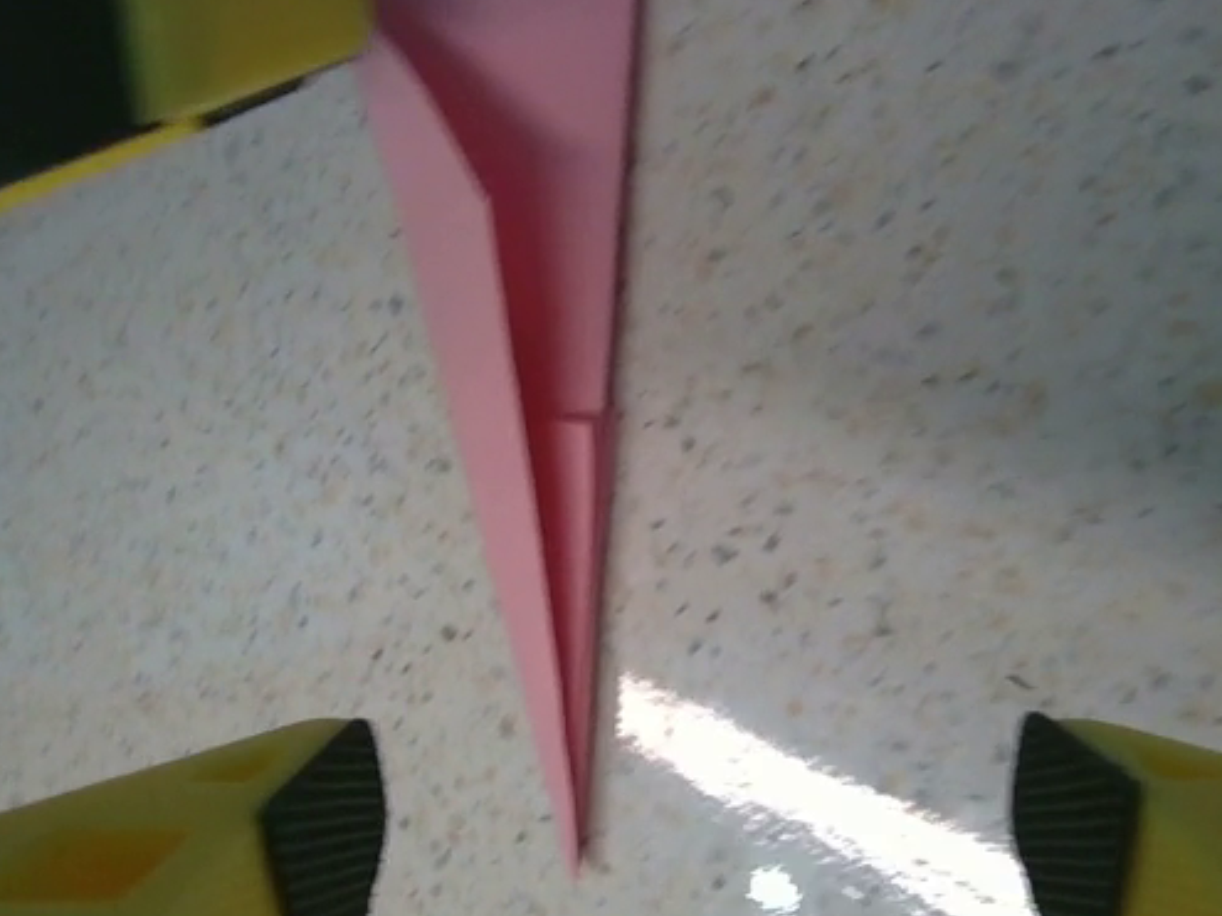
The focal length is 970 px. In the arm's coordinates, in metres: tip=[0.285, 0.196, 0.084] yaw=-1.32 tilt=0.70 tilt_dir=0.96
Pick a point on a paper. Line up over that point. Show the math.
Paper: pixel (499, 60)
Where the gripper would land: (922, 636)
Gap right in the picture ≈ -0.085 m
Gap up in the picture ≈ 0.114 m
Picture right, in the arm's axes = (cos(yaw), sin(yaw)) = (cos(-1.32), sin(-1.32)) = (0.248, -0.969)
Picture up, in the arm's axes = (-sin(yaw), cos(yaw)) = (0.969, 0.248)
Move = gap right × picture right + gap up × picture up = -0.085 × (0.248, -0.969) + 0.114 × (0.969, 0.248) = (0.089, 0.111) m
New position = tip + move = (0.285, 0.196) + (0.089, 0.111) = (0.374, 0.307) m
Distance to move = √(0.089² + 0.111²) = 0.142 m
Lined up before moving (within 0.02 m)? 0.142 ≥ 0.02, so no
